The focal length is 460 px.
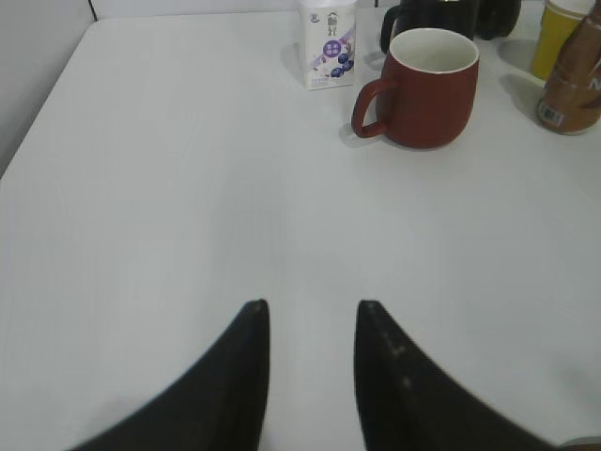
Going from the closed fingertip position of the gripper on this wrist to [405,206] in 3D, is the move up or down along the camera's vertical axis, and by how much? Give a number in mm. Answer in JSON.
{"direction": "up", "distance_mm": 35}

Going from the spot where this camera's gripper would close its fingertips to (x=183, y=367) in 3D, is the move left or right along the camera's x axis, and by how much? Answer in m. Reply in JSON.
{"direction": "left", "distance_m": 0.079}

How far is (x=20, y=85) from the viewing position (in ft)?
1.61

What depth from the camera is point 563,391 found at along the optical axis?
0.941 ft

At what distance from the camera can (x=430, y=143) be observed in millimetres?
432

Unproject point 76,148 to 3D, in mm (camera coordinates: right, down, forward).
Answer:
(-220, -59, 456)

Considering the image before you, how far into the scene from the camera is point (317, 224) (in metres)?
0.38

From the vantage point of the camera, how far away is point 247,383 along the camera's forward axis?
84mm

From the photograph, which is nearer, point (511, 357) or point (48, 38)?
point (511, 357)

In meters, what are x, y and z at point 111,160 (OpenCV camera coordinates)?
(-0.181, -0.047, 0.444)

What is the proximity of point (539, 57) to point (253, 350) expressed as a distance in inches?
21.34

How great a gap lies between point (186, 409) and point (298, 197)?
337 mm

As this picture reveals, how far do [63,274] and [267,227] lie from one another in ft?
0.52

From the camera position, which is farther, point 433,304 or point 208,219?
point 208,219

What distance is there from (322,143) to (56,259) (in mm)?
253

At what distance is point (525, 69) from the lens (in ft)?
1.76

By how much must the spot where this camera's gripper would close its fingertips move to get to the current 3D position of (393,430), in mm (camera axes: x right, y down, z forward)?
(13, 5, -43)

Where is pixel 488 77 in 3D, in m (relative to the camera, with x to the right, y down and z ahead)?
(0.213, -0.150, 0.528)

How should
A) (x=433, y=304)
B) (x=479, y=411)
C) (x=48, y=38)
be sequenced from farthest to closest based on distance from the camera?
(x=48, y=38) > (x=433, y=304) > (x=479, y=411)

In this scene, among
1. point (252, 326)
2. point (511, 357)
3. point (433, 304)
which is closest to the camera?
point (252, 326)

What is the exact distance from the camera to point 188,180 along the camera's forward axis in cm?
42.2

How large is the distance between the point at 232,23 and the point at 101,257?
1.309 feet

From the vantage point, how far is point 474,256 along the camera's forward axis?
0.36 metres

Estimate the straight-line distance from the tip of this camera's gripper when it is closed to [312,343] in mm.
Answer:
200

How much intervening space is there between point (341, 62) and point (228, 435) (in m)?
0.47

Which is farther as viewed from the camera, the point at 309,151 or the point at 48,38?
the point at 48,38

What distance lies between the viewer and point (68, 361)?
0.31m
